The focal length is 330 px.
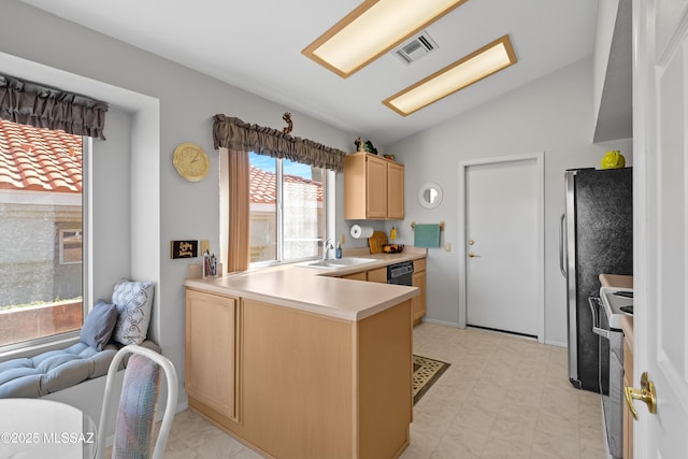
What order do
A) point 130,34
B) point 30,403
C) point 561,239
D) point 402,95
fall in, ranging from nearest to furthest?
point 30,403, point 130,34, point 561,239, point 402,95

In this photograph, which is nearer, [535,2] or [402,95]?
[535,2]

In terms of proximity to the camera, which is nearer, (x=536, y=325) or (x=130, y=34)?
(x=130, y=34)

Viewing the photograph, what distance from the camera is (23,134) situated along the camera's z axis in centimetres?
204

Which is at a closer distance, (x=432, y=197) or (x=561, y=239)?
(x=561, y=239)

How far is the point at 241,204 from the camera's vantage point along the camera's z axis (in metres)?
2.72

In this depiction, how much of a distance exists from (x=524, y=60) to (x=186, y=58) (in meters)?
2.96

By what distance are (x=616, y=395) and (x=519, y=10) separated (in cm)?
254

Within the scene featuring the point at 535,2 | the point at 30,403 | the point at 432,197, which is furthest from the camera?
the point at 432,197

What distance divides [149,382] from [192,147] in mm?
1808

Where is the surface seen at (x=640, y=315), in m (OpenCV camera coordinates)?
(0.69, 0.20, 0.76)

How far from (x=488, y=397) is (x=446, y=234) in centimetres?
204

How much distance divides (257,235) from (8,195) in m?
1.64

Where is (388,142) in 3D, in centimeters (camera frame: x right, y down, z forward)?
(61, -120, 448)

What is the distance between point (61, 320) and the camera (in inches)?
86.0

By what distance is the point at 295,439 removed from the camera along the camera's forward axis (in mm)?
1668

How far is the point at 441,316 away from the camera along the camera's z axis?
162 inches

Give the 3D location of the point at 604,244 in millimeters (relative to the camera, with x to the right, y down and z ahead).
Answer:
(1887, 109, 2355)

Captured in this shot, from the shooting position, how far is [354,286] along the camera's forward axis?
2004mm

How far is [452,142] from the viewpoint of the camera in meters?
4.01

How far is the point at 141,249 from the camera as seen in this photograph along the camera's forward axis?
2354 mm

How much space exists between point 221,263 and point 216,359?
78 cm

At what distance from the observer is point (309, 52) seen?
2.39 m
